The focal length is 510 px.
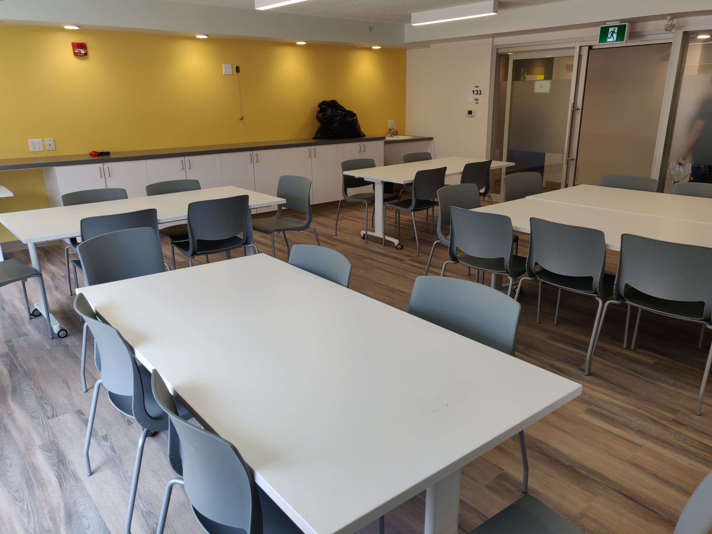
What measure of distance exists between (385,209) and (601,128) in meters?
2.89

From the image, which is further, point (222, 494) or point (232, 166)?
point (232, 166)

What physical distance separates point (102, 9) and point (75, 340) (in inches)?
136

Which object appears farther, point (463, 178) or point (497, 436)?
point (463, 178)

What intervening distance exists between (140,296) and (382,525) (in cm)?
130

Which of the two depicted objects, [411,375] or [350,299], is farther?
[350,299]

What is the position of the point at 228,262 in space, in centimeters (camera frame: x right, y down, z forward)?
(-64, -2, 254)

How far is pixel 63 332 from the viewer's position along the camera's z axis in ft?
10.9

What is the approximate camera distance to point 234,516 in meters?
1.14

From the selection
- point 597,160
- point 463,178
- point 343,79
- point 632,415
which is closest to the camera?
point 632,415

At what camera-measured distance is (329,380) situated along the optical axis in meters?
1.41

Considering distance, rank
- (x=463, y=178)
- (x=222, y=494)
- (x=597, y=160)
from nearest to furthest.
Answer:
(x=222, y=494) → (x=463, y=178) → (x=597, y=160)

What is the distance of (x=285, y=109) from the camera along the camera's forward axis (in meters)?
6.93

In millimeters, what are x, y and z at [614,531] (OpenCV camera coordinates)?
(915, 937, 1789)

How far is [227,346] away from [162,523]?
0.53 metres

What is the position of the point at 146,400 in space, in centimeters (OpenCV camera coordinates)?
(-76, 48, 182)

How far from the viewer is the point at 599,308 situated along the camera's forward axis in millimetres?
2695

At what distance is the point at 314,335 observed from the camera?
169 centimetres

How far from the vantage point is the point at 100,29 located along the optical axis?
17.4 ft

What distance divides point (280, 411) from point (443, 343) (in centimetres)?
59

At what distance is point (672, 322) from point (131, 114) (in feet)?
18.7

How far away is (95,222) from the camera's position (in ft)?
9.96

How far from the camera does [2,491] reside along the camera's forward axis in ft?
6.63
